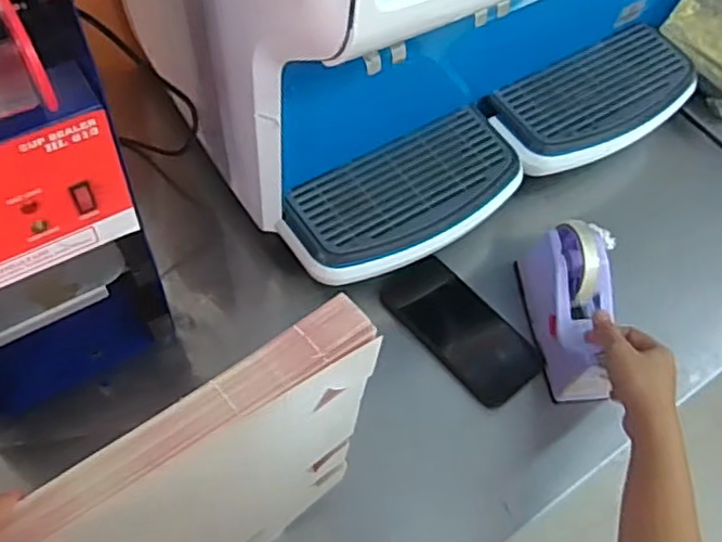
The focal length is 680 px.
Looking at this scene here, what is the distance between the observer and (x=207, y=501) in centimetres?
52.2

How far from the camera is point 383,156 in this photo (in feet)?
2.386

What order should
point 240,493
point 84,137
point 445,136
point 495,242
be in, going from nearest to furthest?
point 84,137 → point 240,493 → point 445,136 → point 495,242

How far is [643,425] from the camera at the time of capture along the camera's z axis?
0.551m

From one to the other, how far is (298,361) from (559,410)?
44.7 centimetres

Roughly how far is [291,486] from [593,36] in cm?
61.3

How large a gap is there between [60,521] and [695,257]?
2.478ft

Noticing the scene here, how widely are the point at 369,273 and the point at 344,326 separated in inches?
13.69

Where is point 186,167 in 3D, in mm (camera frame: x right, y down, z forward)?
(-207, -123, 800)

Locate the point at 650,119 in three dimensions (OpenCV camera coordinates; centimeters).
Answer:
(33.4, -17.5, 81.7)

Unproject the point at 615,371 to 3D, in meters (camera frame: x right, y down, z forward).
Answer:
(0.212, 0.084, 0.587)

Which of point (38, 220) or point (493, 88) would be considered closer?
point (38, 220)

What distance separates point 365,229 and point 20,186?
34.1 centimetres

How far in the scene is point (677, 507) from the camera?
0.510 m

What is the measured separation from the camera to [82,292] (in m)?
0.552

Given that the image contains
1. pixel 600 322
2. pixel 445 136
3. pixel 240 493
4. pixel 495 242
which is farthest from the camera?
pixel 495 242

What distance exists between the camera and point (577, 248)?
676 millimetres

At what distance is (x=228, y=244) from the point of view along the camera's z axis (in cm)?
85.6

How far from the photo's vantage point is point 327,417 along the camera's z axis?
547mm

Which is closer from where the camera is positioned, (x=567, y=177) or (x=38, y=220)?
(x=38, y=220)

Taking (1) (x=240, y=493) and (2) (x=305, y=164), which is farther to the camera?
(2) (x=305, y=164)

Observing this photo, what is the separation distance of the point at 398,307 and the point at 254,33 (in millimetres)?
357

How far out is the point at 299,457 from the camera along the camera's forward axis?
1.786 ft
